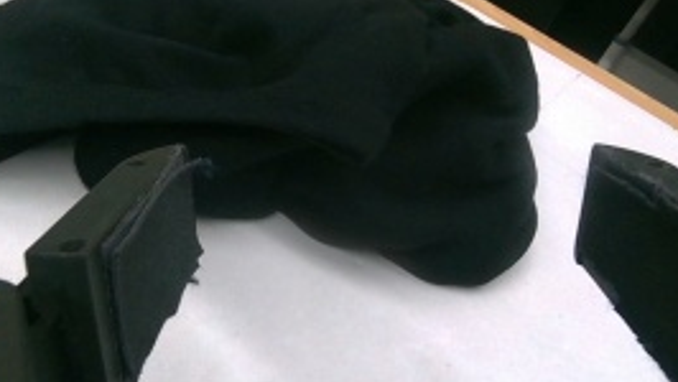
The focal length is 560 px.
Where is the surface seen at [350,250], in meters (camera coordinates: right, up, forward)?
(0.004, -0.023, 0.216)

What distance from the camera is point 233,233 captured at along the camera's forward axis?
0.672ft

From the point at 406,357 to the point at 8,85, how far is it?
0.16m

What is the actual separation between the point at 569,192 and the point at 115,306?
0.27 m

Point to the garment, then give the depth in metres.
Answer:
(251, 72), 0.194 metres

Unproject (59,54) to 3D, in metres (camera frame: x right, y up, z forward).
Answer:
(-0.097, 0.047, 0.189)

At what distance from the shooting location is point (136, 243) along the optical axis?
0.08m

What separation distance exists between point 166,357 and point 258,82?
0.09m

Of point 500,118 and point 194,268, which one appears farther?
point 500,118

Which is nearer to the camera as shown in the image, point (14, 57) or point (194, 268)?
point (194, 268)

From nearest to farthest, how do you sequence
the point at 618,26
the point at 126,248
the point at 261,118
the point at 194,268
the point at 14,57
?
the point at 126,248 < the point at 194,268 < the point at 261,118 < the point at 14,57 < the point at 618,26

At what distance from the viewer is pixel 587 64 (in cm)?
49.7

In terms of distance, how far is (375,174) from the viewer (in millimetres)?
197

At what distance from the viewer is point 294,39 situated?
197mm

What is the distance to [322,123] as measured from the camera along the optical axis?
0.17 m

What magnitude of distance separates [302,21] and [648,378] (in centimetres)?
19.0

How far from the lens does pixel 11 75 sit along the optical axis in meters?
0.18

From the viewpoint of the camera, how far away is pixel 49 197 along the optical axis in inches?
7.50
